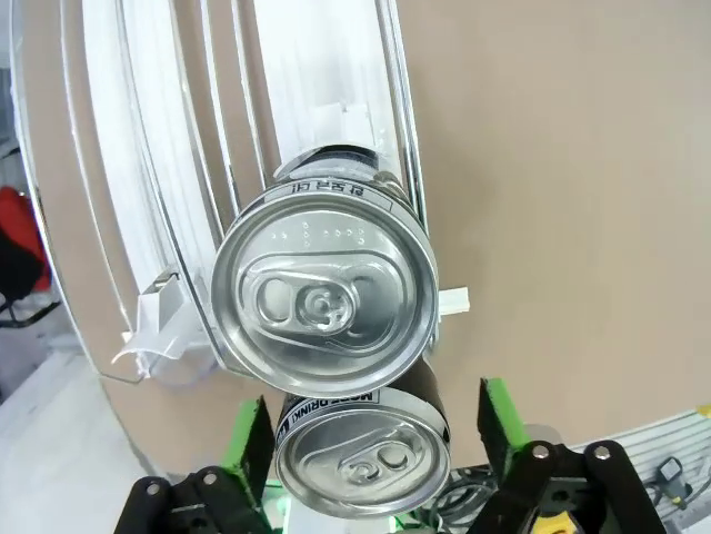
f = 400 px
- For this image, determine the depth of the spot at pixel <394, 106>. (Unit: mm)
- That's 206mm.
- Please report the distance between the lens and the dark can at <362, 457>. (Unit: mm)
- The dark can at <362, 457> sits about 111mm away.
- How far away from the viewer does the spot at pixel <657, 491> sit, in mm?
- 564mm or so.
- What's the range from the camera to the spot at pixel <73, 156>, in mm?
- 211mm or so.
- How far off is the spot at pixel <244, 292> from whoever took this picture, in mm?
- Around 92mm.
